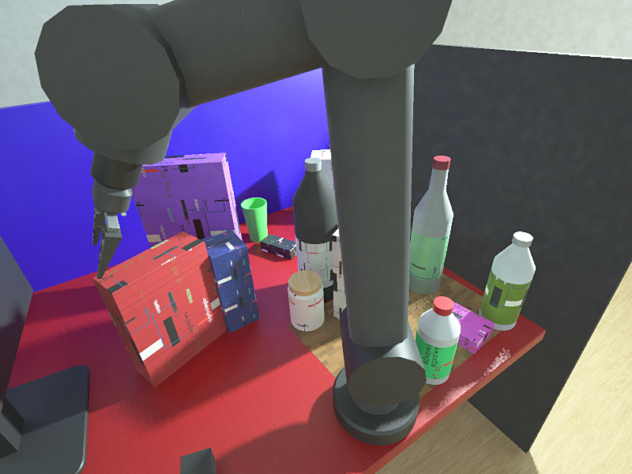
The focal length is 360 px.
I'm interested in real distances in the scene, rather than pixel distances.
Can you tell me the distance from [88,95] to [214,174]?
429 mm

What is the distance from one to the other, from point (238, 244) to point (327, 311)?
0.246 meters

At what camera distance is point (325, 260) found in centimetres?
73.7

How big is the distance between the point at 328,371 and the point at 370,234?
1.227 feet

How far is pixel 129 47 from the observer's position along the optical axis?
10.28 inches

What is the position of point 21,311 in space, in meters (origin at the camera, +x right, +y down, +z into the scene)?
(-0.535, 0.136, 0.658)

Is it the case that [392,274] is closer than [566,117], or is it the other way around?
[392,274]

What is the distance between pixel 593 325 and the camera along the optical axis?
91.2 cm

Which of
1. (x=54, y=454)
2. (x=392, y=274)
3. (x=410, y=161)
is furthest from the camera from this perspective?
(x=54, y=454)

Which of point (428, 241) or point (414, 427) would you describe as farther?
point (428, 241)

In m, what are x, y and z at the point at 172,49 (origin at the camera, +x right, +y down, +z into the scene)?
(-0.110, -0.143, 0.276)

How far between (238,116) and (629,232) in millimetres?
947

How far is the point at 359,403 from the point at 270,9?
0.512 meters

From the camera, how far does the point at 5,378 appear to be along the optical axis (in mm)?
544

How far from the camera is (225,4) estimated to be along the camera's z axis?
266mm

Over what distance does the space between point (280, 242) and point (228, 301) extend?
28.6cm

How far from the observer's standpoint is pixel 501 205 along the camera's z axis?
1020mm

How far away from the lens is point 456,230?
118.8 cm

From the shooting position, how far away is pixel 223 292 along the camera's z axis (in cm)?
67.7

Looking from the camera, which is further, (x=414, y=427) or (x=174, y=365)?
(x=174, y=365)

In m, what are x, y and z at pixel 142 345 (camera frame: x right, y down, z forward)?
(-0.280, 0.175, 0.583)

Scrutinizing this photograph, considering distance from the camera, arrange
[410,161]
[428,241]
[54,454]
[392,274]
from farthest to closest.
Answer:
[428,241] > [54,454] > [392,274] > [410,161]

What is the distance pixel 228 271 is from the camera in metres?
0.662
